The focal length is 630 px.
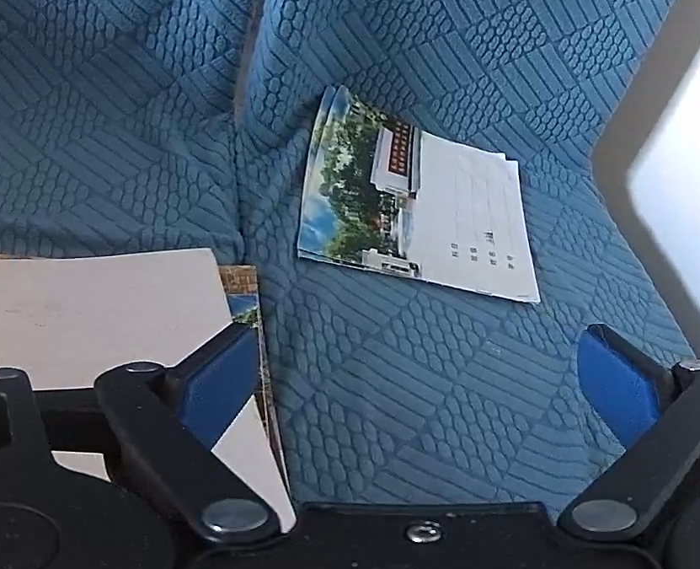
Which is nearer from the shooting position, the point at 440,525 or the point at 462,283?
the point at 440,525

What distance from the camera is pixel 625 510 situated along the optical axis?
2.47 inches

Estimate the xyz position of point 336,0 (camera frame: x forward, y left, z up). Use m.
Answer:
(0.441, 0.014, 0.211)

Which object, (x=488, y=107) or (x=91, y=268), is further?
(x=488, y=107)

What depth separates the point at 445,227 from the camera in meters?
0.511

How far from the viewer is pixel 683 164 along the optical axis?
0.604m

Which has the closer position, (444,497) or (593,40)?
(444,497)

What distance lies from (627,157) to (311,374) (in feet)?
1.630

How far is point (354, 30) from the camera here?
473 millimetres

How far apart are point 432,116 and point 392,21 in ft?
0.382

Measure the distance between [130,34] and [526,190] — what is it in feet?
1.256

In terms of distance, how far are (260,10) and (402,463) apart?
13.38 inches

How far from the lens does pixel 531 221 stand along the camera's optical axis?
552mm

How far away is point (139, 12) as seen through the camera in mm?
445

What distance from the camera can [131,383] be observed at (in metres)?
0.099

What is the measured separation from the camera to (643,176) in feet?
2.174

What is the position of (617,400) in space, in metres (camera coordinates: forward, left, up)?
(0.119, -0.053, -0.025)
